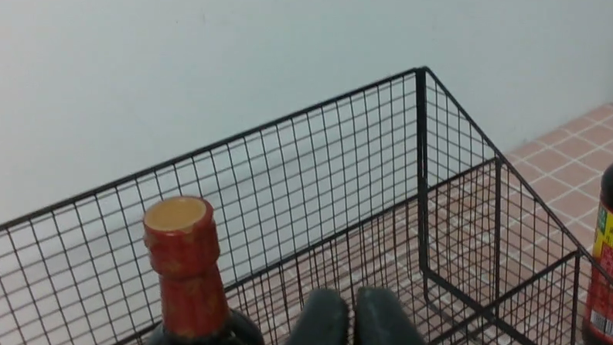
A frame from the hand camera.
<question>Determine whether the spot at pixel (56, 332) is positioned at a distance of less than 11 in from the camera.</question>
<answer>no</answer>
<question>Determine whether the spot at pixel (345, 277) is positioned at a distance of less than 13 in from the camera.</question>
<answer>no</answer>
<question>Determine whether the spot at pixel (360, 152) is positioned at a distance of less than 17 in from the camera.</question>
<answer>no</answer>
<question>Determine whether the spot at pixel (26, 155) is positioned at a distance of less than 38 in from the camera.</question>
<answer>yes</answer>
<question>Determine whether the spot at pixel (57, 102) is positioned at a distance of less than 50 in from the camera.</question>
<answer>yes</answer>
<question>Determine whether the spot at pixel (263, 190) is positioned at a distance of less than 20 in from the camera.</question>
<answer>no</answer>
